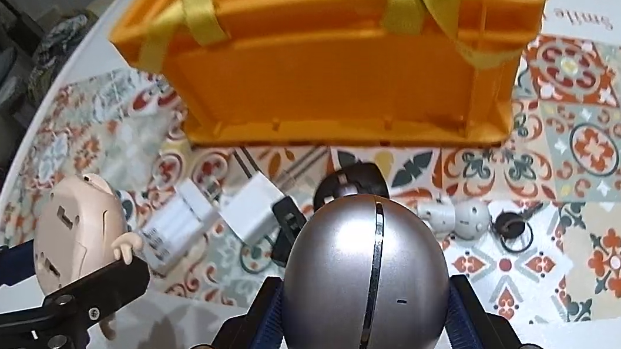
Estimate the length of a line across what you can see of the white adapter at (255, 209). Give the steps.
Physical span ≈ 4.7 cm
Edge pixels: (233, 232), (278, 188)
Span in the image = √((278 − 233)² + (232 − 188)²) = 63 px
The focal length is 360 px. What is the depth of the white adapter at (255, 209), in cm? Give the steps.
Distance from the camera = focal length × physical span / span in the image = 360 × 4.7 / 63 = 26.9 cm
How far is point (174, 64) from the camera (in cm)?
21.8
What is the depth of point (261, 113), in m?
0.287
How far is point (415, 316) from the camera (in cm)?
9.8
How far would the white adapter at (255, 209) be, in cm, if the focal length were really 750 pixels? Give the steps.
Distance from the camera = focal length × physical span / span in the image = 750 × 4.7 / 63 = 56.0 cm
